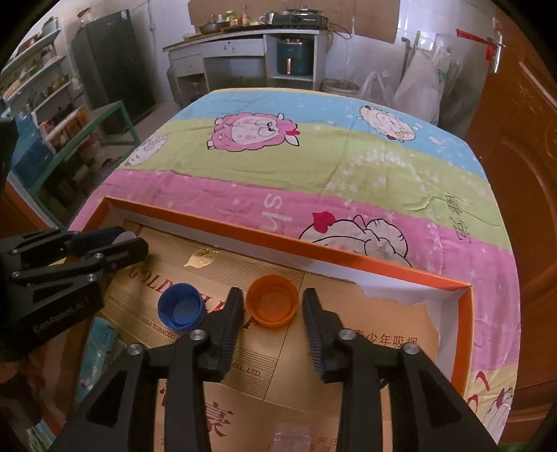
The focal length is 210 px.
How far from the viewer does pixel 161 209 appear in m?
0.136

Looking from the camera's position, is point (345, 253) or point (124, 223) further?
point (124, 223)

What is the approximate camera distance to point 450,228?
6.13 inches

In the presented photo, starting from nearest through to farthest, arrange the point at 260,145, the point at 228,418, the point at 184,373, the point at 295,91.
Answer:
1. the point at 184,373
2. the point at 228,418
3. the point at 260,145
4. the point at 295,91

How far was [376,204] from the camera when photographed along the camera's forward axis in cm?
17.1

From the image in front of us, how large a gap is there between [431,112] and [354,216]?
3.752 ft

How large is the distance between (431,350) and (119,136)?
2616 millimetres

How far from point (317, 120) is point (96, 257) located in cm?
28.5

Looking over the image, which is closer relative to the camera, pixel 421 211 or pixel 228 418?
pixel 228 418

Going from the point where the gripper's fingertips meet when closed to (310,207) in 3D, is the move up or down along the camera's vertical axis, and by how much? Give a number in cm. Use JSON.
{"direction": "up", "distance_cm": 6.1}

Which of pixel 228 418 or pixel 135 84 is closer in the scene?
pixel 228 418

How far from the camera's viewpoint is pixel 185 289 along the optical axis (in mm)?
123

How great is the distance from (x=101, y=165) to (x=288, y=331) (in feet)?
6.236

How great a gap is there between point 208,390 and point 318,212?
0.150 metres

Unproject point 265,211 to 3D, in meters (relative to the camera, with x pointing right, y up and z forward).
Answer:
(-0.007, 0.021, 0.171)

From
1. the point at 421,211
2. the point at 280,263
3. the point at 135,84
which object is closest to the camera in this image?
the point at 280,263

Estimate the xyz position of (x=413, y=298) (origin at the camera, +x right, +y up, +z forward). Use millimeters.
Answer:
(91, -40, 116)

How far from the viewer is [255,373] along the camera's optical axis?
10.5 cm

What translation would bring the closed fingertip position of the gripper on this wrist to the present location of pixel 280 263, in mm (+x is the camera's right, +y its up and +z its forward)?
(3, 20, 11)

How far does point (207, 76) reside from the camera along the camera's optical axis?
1.246 metres

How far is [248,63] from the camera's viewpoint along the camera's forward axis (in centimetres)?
129.0

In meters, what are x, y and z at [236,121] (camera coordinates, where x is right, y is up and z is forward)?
(-0.053, 0.161, 0.264)

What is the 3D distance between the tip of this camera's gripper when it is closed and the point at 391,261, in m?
0.088

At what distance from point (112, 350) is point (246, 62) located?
190.4cm

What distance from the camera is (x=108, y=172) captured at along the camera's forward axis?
1.112m

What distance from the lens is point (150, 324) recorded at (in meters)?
0.121

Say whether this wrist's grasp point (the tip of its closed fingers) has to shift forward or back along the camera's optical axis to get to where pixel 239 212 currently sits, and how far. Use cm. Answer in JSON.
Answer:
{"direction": "forward", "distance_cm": 4.3}
